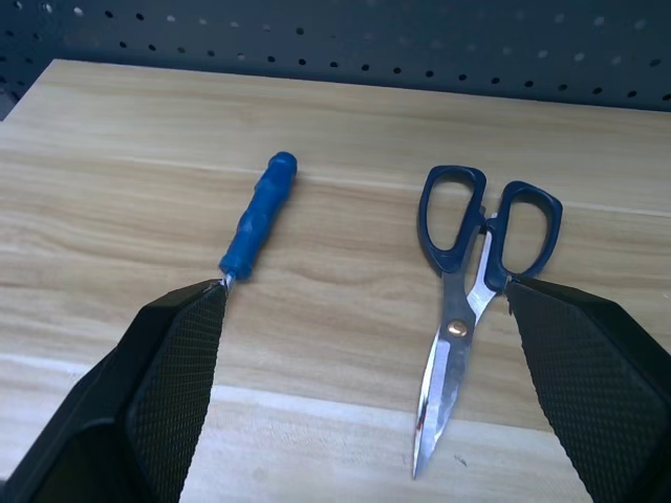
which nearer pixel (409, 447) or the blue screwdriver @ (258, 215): pixel (409, 447)
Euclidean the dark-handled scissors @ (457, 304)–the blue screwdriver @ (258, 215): 13.0 centimeters
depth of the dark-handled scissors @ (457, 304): 23.3 centimeters
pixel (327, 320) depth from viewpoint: 24.0 centimeters
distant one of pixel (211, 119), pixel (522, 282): pixel (211, 119)
